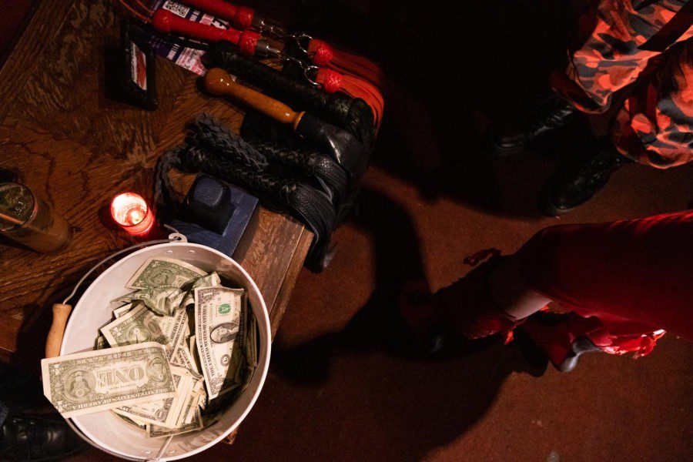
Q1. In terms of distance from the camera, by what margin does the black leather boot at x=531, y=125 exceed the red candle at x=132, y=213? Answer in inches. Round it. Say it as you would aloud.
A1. nineteen inches

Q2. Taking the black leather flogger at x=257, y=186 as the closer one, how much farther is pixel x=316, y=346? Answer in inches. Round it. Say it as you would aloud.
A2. thirteen inches

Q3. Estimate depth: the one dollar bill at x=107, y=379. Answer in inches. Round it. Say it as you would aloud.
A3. twenty inches

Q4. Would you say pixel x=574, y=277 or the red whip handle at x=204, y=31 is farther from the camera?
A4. the red whip handle at x=204, y=31

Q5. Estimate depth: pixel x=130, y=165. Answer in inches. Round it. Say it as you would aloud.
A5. twenty-seven inches

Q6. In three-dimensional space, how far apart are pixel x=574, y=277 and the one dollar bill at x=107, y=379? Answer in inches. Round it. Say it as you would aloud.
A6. twenty-one inches

